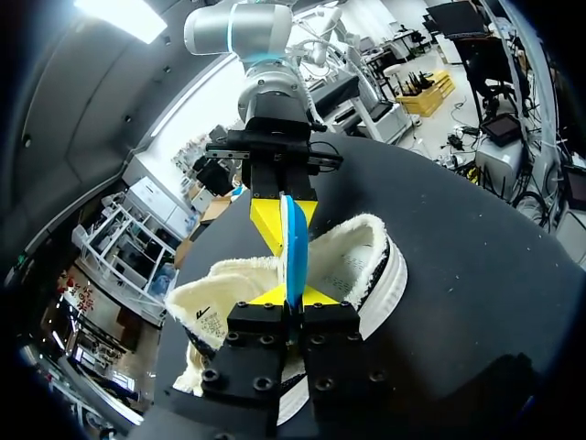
Question: What depth does the camera see the spot at [294, 335] at (millimeters)? Leave out the unit.
Answer: 88

Question: 80 mm: is the spot at [276, 113] farther than that from the camera? Reply YES or NO.
Answer: YES

Question: Can you tell if the spot at [198, 206] is more than 9000 mm away from the camera? Reply YES or NO.
Answer: NO

Question: Find the distance between the spot at [265, 189] and the camera. [millimeters] Leave out the unit.
Answer: 148

Question: Which is the far one, the spot at [162, 121] or the spot at [396, 301]?
Answer: spot at [162, 121]

Question: Along the viewing direction, how far away is the spot at [428, 243] (millimeters)? Leave out the unit.
Answer: 140

Question: distance the spot at [162, 121] and the spot at [428, 243]
[millimeters] Leave out the unit.
Answer: 5157

